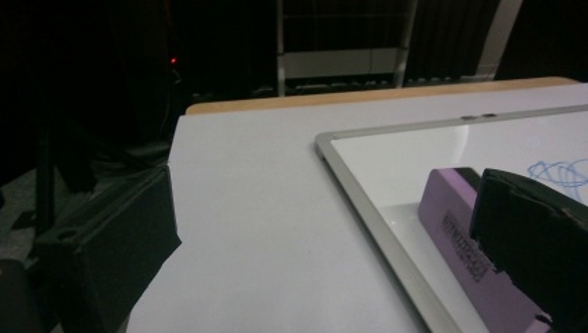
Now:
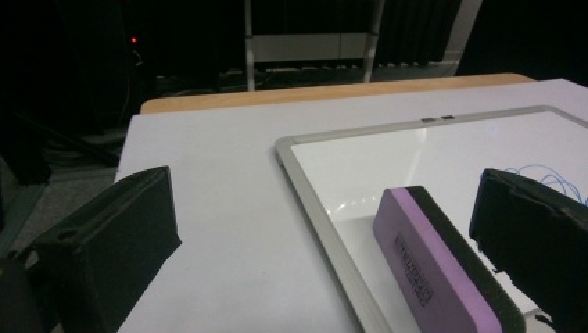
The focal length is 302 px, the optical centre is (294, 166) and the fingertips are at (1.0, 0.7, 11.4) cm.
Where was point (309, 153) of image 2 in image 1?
[350, 147]
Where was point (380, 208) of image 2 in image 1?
[426, 192]
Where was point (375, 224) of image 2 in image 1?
[420, 209]
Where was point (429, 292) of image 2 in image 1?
[484, 265]
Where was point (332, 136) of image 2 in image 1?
[371, 132]
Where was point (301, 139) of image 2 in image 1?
[341, 135]
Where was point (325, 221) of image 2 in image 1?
[369, 206]
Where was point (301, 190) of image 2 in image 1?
[343, 179]
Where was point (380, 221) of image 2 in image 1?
[426, 204]
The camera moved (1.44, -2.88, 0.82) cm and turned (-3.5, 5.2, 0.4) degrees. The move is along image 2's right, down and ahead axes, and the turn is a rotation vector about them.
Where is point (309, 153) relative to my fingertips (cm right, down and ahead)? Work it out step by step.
Same point in image 1: (350, 147)
Lens distortion: small
Corrected for the turn = (350, 147) rotated by (3.5, -5.2, -0.4) degrees = (322, 128)
Shift in y = 128 - 153 = -25 px
Pixels from centre = 128 - 166 = -38 px
Depth = (focal length × move down - pixels from centre × move ahead) / shift = (302 × (-2.88) - (-38) × 0.82) / (-25) = (-869.76 - (-31.16)) / (-25) = -838.6 / (-25) = 33.5 cm
Right of the camera = (x - centre x) × depth / focal length = (309 - 294) × 33.5 / 302 = 1.7 cm
Down from the camera = (y - centre y) × depth / focal length = (153 - 166) × 33.5 / 302 = -1.4 cm
From the fingertips = (right, down, depth) - fingertips = (1.7, -1.4, 33.5) - (1.0, 0.7, 11.4) = (0.7, -2.1, 22.1) cm
Between the fingers? no
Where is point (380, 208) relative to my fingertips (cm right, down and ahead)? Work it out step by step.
Same point in image 1: (426, 192)
Lens distortion: small
Corrected for the turn = (426, 192) rotated by (3.5, -5.2, -0.4) degrees = (394, 172)
Shift in y = 172 - 208 = -36 px
Pixels from centre = 172 - 166 = 6 px
Depth = (focal length × move down - pixels from centre × move ahead) / shift = (302 × (-2.88) - 6 × 0.82) / (-36) = (-869.76 - 4.92) / (-36) = -874.68 / (-36) = 24.3 cm
Right of the camera = (x - centre x) × depth / focal length = (380 - 294) × 24.3 / 302 = 6.9 cm
Down from the camera = (y - centre y) × depth / focal length = (208 - 166) × 24.3 / 302 = 3.4 cm
From the fingertips = (right, down, depth) - fingertips = (6.9, 3.4, 24.3) - (1.0, 0.7, 11.4) = (5.9, 2.7, 12.9) cm
Between the fingers? no
